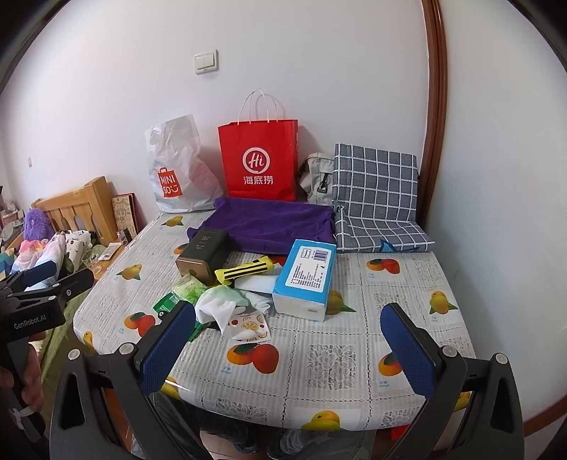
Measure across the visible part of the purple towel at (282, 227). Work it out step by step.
Physical size ~ 35.9 cm
Opposite edges: (203, 222), (335, 231)
Apparent size = sqrt((335 - 203)**2 + (231 - 222)**2) = 132 px
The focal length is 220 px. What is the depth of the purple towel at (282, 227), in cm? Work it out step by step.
Depth = focal length * physical size / apparent size = 220 * 35.9 / 132 = 59.8 cm
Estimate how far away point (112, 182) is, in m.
0.825
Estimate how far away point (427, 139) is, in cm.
61.7
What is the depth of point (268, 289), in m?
0.377
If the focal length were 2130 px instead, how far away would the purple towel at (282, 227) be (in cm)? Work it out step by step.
Depth = focal length * physical size / apparent size = 2130 * 35.9 / 132 = 579.3 cm
